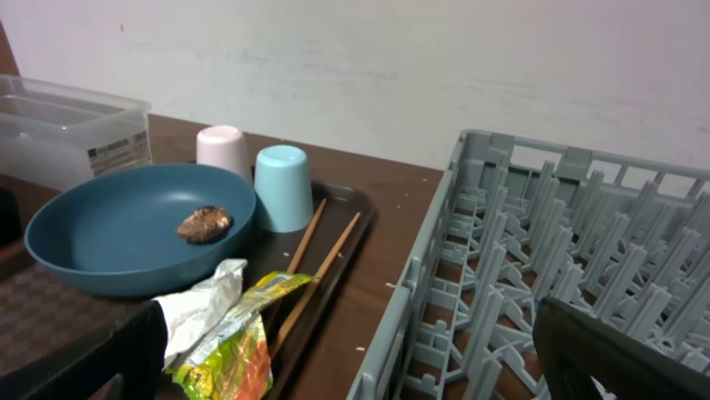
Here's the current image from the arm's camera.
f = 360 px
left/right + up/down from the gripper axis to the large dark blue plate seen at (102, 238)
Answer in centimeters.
The alignment correction needed for the large dark blue plate seen at (102, 238) in the end effector's frame is 26.4 centimeters left and 12.3 centimeters down.
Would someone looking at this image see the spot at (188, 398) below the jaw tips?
Yes.
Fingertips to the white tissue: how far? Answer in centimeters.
The separation between the fingertips and the white tissue measures 21.2 centimeters.
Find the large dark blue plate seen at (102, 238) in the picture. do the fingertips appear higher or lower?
In the picture, the fingertips appear lower than the large dark blue plate seen at (102, 238).
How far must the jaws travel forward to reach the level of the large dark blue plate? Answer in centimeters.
For the fingertips to be even with the large dark blue plate, the arm must advance 25.1 centimeters.
